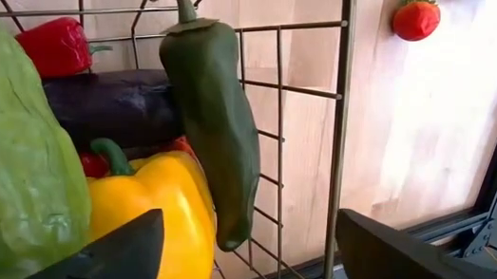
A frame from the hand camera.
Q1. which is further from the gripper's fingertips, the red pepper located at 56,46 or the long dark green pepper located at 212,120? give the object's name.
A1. The red pepper.

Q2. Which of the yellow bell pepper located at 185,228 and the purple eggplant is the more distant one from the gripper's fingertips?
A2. The purple eggplant.

